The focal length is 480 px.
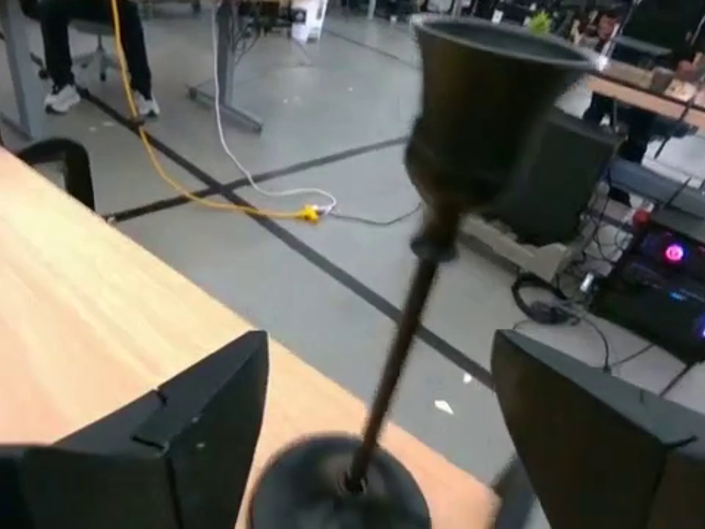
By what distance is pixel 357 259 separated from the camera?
2053 millimetres

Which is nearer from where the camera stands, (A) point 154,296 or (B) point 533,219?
(A) point 154,296

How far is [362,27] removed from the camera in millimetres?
5411

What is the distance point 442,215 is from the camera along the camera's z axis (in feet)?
0.310

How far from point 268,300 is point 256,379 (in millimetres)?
1662

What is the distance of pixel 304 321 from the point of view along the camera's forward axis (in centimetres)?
168.2

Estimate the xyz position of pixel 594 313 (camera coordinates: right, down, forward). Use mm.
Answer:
(1058, 216, 2124)

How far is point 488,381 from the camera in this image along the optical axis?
1641 millimetres

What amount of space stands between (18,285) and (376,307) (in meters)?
1.625

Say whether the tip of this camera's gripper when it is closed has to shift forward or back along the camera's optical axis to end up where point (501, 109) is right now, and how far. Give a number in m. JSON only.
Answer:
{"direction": "back", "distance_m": 0.031}

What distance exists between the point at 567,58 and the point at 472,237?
239.8 centimetres

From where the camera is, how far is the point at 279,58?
14.114ft

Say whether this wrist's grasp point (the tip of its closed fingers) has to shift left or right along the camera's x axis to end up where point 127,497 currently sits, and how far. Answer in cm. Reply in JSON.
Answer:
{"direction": "left", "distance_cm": 2.9}

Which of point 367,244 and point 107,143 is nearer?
point 367,244

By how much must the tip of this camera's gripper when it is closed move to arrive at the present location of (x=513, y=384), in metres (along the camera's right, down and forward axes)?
(0.026, 0.005, -0.014)

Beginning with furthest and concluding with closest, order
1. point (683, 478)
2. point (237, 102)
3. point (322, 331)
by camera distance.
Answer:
point (237, 102), point (322, 331), point (683, 478)

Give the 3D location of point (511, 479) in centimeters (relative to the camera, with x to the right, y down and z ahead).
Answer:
(5.9, 8.0, 17.7)

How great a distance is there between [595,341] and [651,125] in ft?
3.373

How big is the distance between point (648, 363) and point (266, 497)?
2.126 m

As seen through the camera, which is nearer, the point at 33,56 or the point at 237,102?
the point at 33,56

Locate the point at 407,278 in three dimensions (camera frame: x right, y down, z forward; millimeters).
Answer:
(229, 59, 2023)

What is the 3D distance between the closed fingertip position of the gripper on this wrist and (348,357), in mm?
1505

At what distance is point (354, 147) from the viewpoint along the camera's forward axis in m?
3.033

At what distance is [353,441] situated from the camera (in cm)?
19.4

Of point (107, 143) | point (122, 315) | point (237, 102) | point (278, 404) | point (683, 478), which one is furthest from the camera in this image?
point (237, 102)

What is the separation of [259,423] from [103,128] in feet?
9.502

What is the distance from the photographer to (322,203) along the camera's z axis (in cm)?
237.8
